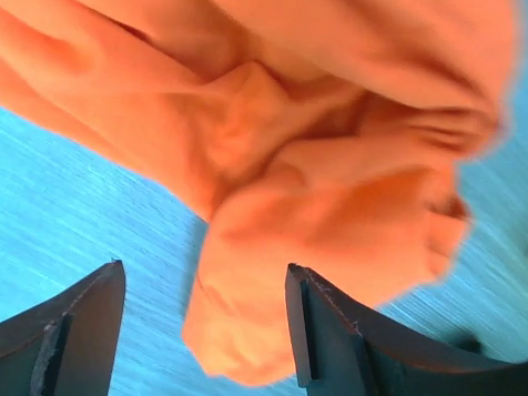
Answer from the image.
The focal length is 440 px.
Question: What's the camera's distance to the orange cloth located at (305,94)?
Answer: 18.1 cm

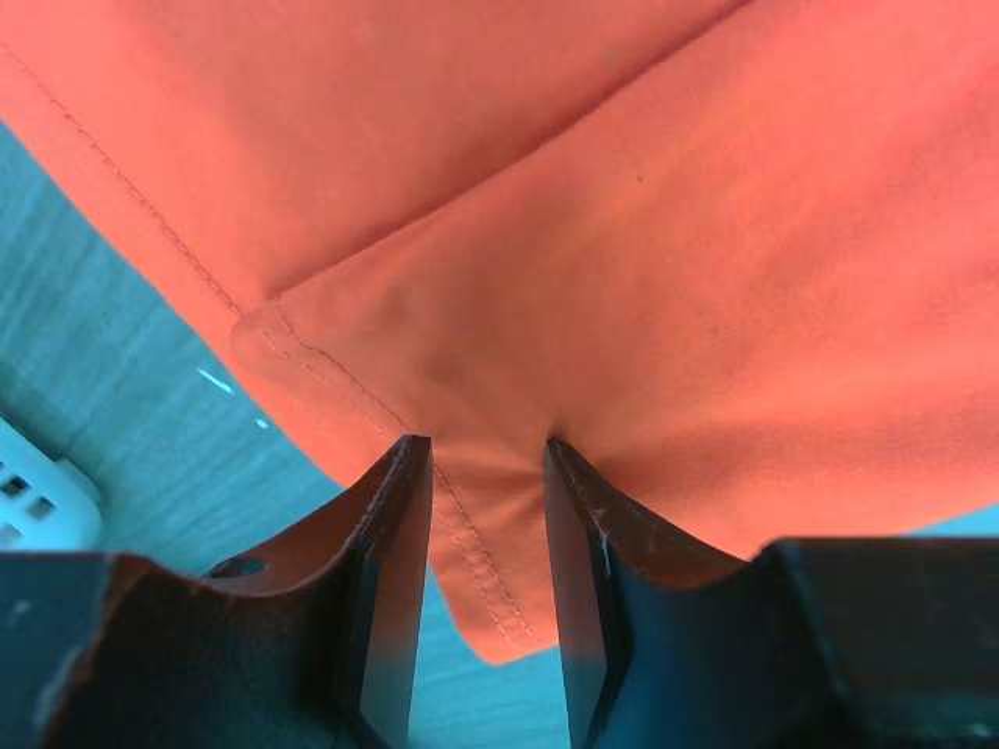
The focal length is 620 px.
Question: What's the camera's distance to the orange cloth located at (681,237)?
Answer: 11.1 cm

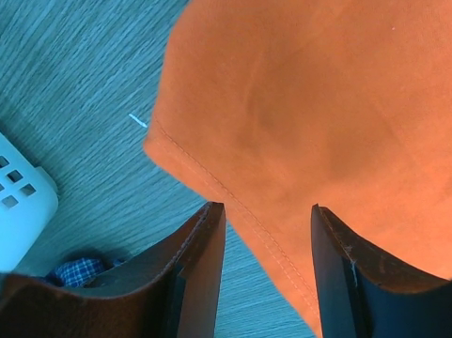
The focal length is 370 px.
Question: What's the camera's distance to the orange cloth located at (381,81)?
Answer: 14.0 cm

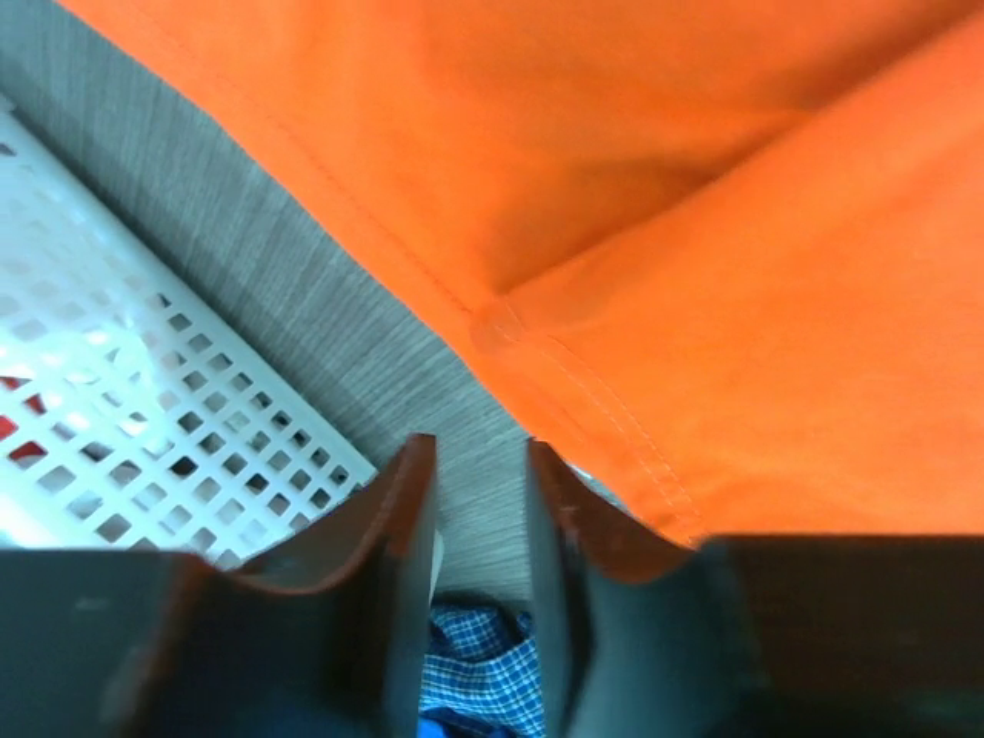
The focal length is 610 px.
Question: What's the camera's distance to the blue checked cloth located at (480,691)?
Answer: 26.6 cm

